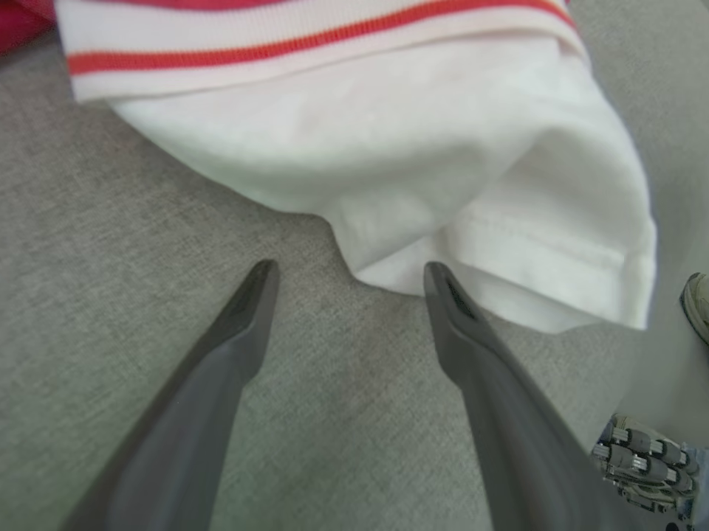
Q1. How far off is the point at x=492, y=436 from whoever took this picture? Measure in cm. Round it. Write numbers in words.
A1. seven centimetres

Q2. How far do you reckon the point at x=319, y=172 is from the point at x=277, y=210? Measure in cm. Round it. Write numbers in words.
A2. three centimetres

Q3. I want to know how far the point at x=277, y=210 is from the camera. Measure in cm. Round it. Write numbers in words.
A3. eleven centimetres

